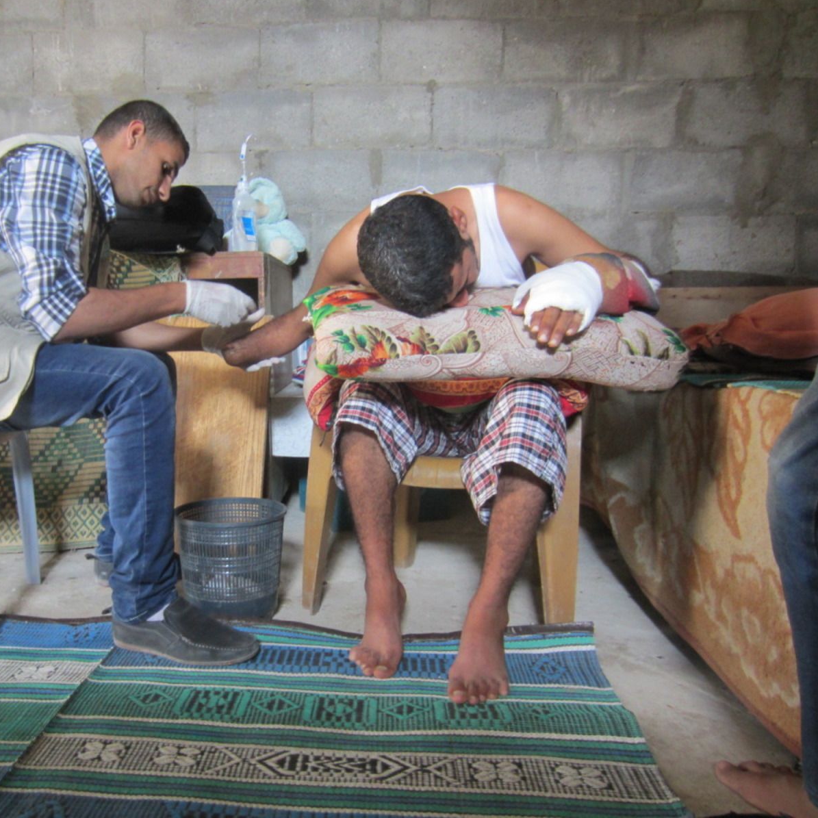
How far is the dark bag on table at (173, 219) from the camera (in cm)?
225.6
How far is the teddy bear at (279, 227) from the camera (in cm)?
261.7
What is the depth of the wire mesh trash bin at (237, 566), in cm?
157.2
